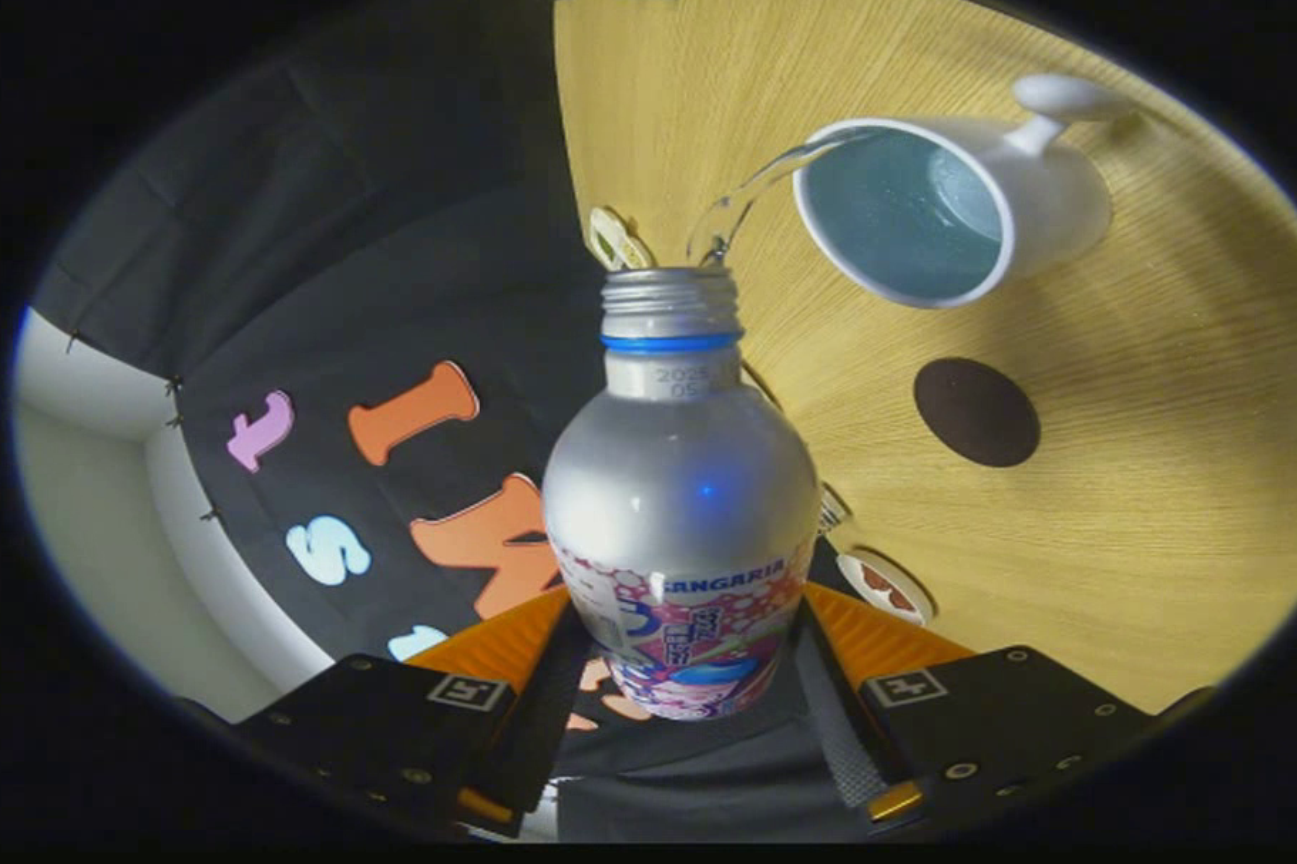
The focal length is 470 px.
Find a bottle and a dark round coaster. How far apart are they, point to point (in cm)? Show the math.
Bottle: at (678, 481), depth: about 8.1 cm
Dark round coaster: at (975, 406), depth: about 20.0 cm
Difference across the image: about 15.4 cm
Depth difference = 20.0 - 8.1 = 11.9 cm
Distance = sqrt(difference across the image^2 + depth difference^2) = sqrt(15.4^2 + 11.9^2) = 19.5 cm
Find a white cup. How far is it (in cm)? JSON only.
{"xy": [950, 204], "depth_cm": 12.6}
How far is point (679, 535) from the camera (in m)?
0.081
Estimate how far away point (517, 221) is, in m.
0.645
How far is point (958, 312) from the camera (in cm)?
17.8
